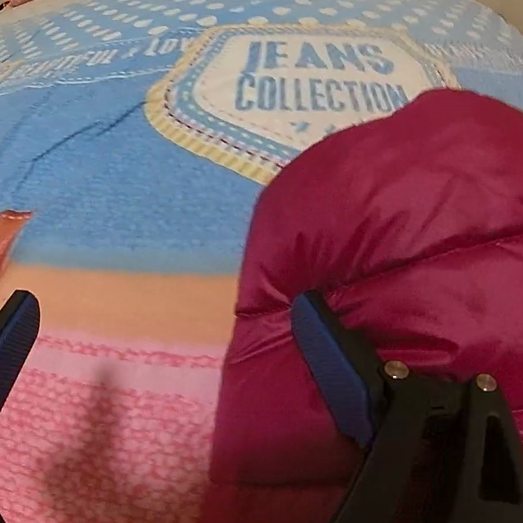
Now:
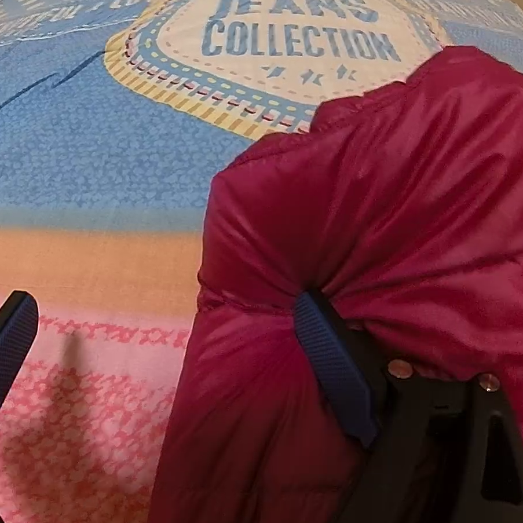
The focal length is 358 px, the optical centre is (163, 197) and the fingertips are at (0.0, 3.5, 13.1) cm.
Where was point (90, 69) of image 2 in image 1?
[132, 119]
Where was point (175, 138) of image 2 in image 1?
[216, 190]
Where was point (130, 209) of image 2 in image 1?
[178, 254]
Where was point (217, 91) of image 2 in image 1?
[251, 146]
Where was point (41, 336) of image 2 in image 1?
[103, 362]
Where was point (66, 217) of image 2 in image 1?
[122, 260]
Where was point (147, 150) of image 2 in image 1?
[191, 201]
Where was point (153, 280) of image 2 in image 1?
[201, 314]
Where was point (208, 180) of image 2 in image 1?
[246, 229]
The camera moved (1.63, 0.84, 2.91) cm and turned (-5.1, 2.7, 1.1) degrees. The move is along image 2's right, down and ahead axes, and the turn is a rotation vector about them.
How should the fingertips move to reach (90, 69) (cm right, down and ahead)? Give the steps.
Same point in image 1: (132, 119)
Lens distortion: too large to triangulate
Estimated depth ≈ 27.8 cm
Right of the camera ≈ -6.1 cm
Down from the camera ≈ -10.5 cm
Offset = (right, down, depth) − fingertips = (-6.1, -10.5, 27.8) − (0.0, 3.5, 13.1) = (-6.1, -14.0, 14.7) cm
Between the fingers? no
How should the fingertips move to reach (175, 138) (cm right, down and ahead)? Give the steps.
Same point in image 1: (216, 190)
Lens distortion: small
Corrected for the turn = (216, 190) rotated by (5.1, -2.7, -1.1) degrees = (199, 157)
Shift in x = 199 − 175 = 24 px
Pixels from centre = 199 − 163 = 36 px
Depth = (focal length × move right − pixels from centre × move ahead) / shift = (358 × 1.63 − 36 × 2.91) / 24 = (583.54 − 104.76) / 24 = 478.78 / 24 = 19.9 cm
Right of the camera = (x − centre x) × depth / focal length = (175 − 163) × 19.9 / 358 = 0.7 cm
Down from the camera = (y − centre y) × depth / focal length = (138 − 197) × 19.9 / 358 = -3.3 cm
Offset = (right, down, depth) − fingertips = (0.7, -3.3, 19.9) − (0.0, 3.5, 13.1) = (0.7, -6.8, 6.8) cm
Between the fingers? no
